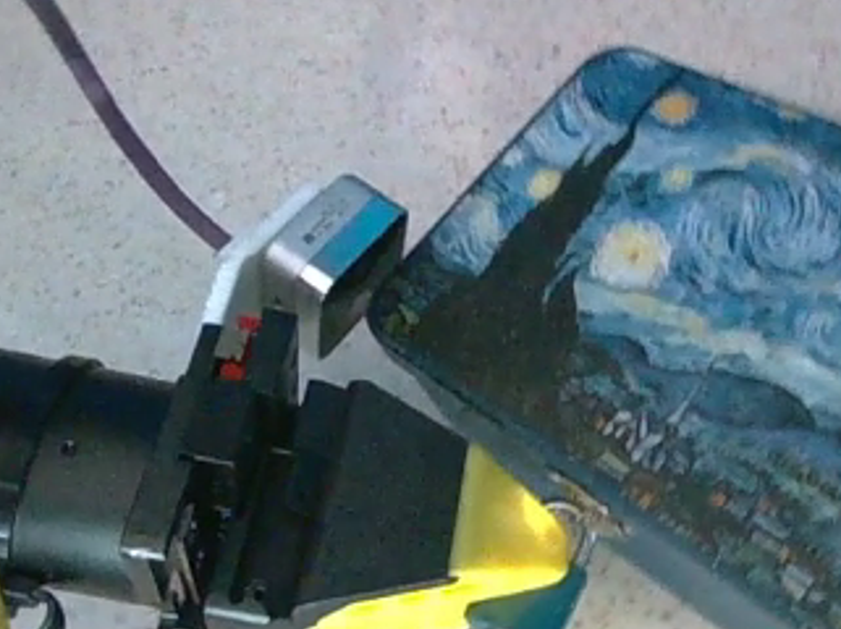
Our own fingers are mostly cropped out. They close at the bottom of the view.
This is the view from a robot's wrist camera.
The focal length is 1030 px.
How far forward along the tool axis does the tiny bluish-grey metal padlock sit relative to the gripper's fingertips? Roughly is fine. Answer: 120 millimeters
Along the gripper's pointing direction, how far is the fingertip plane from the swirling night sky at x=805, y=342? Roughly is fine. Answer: 153 millimeters
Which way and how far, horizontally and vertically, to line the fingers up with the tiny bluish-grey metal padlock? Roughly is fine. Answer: 9 millimeters to the right / 130 millimeters down
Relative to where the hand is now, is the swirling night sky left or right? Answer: right
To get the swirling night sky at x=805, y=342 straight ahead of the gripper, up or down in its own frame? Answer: down
